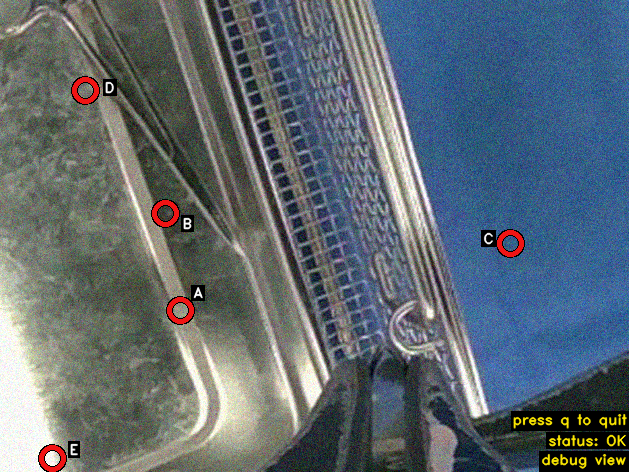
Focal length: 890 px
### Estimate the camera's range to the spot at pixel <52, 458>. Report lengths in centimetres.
29.7 centimetres

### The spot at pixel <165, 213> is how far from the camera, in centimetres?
30.1 centimetres

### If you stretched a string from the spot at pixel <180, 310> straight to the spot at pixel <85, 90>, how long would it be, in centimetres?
7.8 centimetres

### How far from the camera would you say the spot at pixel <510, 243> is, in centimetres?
34.5 centimetres

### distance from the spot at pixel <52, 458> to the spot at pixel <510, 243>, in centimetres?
18.3 centimetres

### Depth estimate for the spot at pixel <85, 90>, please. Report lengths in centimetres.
29.0 centimetres

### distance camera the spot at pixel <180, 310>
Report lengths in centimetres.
30.5 centimetres

